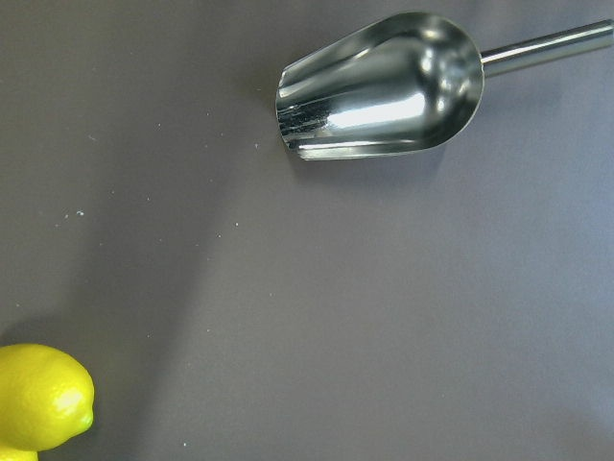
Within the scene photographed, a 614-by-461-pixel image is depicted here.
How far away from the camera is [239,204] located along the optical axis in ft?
1.14

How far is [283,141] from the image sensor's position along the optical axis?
34.6 cm

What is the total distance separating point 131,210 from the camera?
1.122 feet

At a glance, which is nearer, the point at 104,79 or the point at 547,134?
the point at 104,79

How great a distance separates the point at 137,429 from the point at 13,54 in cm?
30.3

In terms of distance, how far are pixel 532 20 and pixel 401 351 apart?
286 millimetres

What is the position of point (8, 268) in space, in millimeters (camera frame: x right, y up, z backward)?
(-230, -30, -339)

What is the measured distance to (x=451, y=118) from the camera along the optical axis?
1.044ft

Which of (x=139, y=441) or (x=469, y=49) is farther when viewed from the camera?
(x=139, y=441)

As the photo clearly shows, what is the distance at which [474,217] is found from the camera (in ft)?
1.18

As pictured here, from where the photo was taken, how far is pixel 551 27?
13.96 inches

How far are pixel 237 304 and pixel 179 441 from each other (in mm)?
119

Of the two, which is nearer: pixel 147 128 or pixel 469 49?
pixel 469 49

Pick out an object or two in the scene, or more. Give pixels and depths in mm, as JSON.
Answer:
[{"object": "scoop", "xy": [385, 85], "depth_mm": 323}]

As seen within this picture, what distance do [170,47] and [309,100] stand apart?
11.4 centimetres

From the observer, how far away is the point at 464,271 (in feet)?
1.19

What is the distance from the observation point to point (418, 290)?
14.16 inches

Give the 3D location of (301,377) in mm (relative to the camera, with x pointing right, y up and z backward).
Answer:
(-5, -120, -358)
